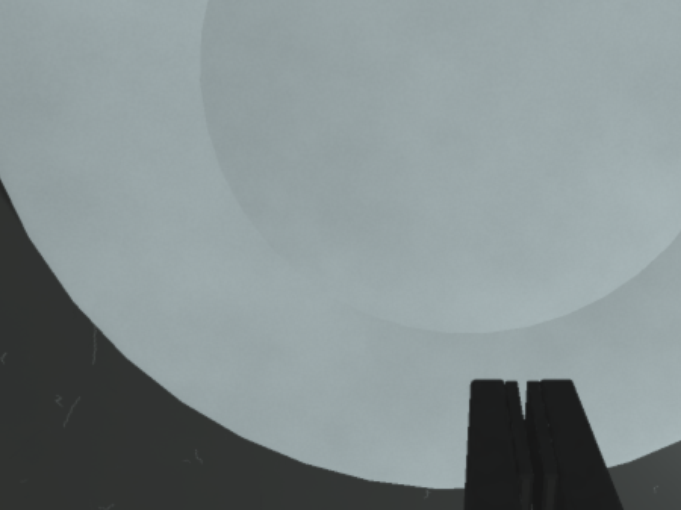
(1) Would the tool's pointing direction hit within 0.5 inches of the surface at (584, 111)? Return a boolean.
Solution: False
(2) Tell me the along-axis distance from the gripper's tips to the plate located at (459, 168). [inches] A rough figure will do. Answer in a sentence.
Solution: Counting only the direction the gripper points, the plate located at (459, 168) is ahead of the jaw tips by 6 inches.
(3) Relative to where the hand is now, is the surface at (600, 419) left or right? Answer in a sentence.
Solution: In the photo, the surface at (600, 419) is found to the right of the gripper.
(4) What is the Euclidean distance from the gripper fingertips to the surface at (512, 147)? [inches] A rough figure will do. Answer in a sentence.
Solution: The Euclidean distance from the gripper fingertips to the surface at (512, 147) is 6 inches.
